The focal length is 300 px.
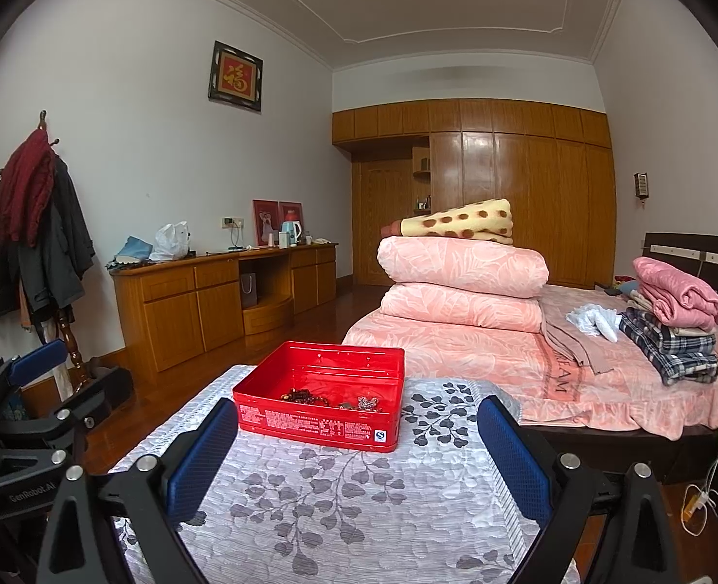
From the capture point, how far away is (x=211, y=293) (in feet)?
5.817

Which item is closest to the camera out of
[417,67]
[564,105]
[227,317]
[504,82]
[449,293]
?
[449,293]

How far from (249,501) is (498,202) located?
1.170m

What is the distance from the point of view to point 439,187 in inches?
132.35

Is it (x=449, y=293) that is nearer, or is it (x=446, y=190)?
(x=449, y=293)

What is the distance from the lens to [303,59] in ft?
9.728

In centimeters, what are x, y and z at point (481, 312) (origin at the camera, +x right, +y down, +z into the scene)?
(44.3, 7.0, 102.1)

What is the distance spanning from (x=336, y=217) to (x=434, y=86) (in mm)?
2296

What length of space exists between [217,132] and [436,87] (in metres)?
2.728

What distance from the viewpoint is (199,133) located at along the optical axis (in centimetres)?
195.8

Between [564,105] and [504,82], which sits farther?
[504,82]

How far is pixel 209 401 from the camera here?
0.477 m

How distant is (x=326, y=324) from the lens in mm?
2514

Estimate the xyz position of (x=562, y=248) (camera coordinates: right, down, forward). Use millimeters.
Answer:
(2340, -545, 2853)

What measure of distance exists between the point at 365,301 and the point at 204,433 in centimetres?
328.4

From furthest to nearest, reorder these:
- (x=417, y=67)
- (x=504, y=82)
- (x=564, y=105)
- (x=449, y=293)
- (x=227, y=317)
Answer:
(x=417, y=67)
(x=504, y=82)
(x=564, y=105)
(x=227, y=317)
(x=449, y=293)

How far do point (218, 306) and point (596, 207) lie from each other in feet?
12.862

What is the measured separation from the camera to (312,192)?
11.563 ft

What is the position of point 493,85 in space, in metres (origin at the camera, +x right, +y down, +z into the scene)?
(1.677, -2.629, 2.815)

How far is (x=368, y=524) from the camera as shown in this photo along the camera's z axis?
0.808ft

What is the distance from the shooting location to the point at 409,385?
559mm

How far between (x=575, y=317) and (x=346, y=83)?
420.5 centimetres

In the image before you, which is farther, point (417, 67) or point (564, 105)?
point (417, 67)
